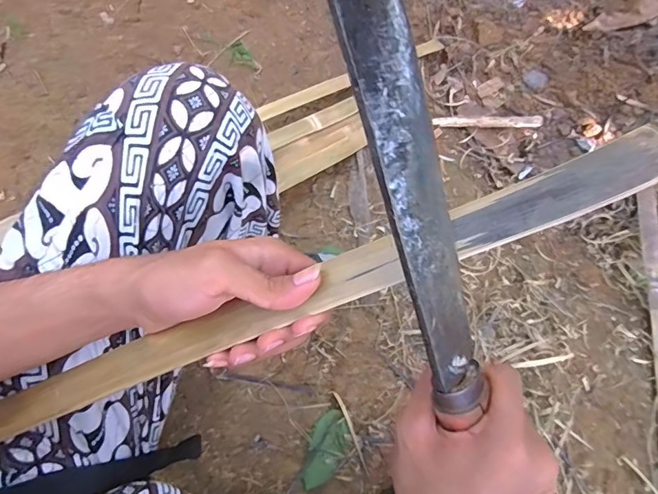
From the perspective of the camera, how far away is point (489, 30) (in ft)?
3.384

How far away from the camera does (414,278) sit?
20.9 cm

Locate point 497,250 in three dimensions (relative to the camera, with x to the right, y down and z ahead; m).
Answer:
(0.314, 0.006, 0.833)

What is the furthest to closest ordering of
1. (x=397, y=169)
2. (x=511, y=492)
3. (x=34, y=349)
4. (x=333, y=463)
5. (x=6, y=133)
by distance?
(x=6, y=133) → (x=333, y=463) → (x=34, y=349) → (x=511, y=492) → (x=397, y=169)

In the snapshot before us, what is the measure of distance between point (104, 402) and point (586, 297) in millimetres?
797

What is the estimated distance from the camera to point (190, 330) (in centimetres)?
28.8

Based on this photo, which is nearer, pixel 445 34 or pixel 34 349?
pixel 34 349

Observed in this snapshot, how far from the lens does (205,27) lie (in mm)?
936

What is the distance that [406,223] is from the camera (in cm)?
19.9

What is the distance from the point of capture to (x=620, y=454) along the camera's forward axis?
0.733 m

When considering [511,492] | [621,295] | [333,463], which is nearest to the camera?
[511,492]

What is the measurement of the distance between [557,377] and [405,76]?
0.732 m

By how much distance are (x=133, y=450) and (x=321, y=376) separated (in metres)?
0.396

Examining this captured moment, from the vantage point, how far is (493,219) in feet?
0.790

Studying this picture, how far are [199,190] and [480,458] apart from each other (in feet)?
0.811

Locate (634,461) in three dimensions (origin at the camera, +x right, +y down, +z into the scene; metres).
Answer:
(0.497, 0.349, 0.725)

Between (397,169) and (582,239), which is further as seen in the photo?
(582,239)

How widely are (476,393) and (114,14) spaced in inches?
42.35

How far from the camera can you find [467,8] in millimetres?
1063

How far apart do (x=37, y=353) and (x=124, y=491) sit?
0.483ft

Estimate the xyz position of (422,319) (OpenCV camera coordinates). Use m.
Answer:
(0.045, 0.035, 0.218)

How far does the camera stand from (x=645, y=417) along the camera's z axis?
29.54 inches
